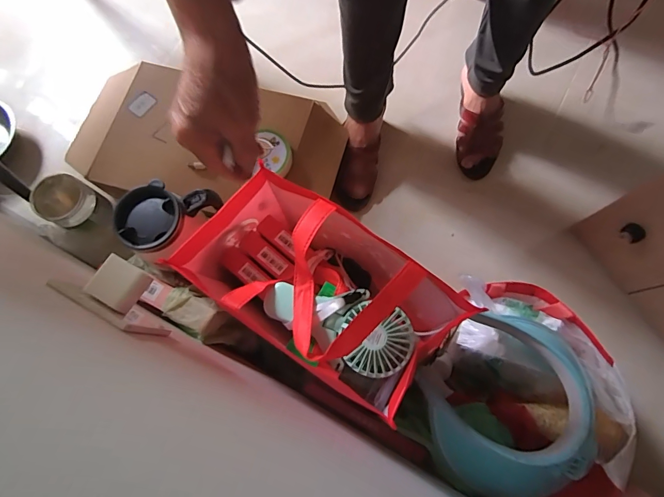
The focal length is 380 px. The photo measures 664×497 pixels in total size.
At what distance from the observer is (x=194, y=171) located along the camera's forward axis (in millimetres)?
669

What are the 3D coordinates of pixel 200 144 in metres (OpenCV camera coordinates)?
(-0.098, -0.077, 0.285)

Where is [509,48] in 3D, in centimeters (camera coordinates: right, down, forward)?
(29.1, -32.7, 62.6)

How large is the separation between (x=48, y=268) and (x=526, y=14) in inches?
35.41

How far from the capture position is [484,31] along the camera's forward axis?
0.634m

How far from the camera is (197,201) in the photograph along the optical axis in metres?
0.500

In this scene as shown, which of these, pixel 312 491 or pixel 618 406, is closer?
pixel 618 406

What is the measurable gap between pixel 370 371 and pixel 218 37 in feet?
1.112

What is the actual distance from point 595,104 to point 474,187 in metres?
0.283

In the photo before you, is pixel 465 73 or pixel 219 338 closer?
pixel 219 338

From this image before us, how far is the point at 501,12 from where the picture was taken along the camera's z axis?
58.8 cm

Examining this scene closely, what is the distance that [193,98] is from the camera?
269 mm

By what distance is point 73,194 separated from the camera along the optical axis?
638mm

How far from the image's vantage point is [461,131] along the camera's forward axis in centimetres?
73.8

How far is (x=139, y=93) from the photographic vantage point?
0.724m

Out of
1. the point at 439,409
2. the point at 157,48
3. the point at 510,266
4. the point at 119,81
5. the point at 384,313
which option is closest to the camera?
the point at 384,313

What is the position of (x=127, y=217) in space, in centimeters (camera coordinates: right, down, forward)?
(-26.4, -4.0, 49.4)

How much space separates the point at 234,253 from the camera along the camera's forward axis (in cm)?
55.7

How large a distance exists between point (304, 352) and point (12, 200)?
74.0 cm

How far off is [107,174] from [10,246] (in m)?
0.197

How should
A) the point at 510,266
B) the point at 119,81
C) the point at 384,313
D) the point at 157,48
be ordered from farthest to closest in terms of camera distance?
the point at 157,48
the point at 119,81
the point at 510,266
the point at 384,313

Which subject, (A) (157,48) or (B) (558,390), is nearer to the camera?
(B) (558,390)

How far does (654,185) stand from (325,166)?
0.499 m
